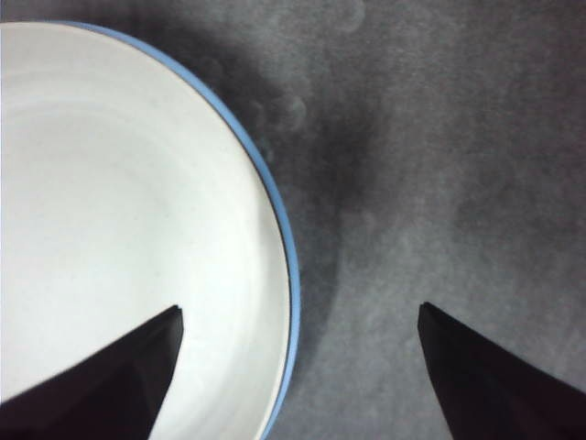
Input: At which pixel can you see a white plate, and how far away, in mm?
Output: (x=120, y=211), 173 millimeters
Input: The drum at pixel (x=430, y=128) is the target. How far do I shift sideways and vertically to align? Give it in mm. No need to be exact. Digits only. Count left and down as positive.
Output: Drum not found.
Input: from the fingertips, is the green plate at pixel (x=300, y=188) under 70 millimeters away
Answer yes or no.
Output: Can't see any green plate.
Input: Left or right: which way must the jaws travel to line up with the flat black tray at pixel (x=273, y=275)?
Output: Flat black tray not found.
